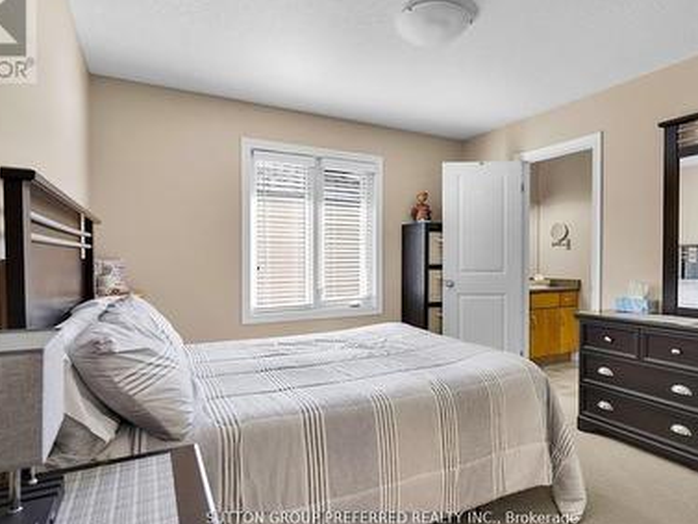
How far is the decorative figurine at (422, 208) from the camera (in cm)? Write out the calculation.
Opposite edges: (421, 191), (421, 222)
Real size: about 31.7 cm
Size in pixels = 222 - 191 = 31 px
Focal length: about 430 px
Depth = focal length * real size / size in pixels = 430 * 31.7 / 31 = 439.7 cm
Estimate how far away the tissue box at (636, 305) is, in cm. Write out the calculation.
Opposite edges: (615, 304), (657, 306)
Real size: about 30.0 cm
Size in pixels = sqrt((657 - 615)^2 + (306 - 304)^2) = 42 px
Depth = focal length * real size / size in pixels = 430 * 30.0 / 42 = 307.1 cm
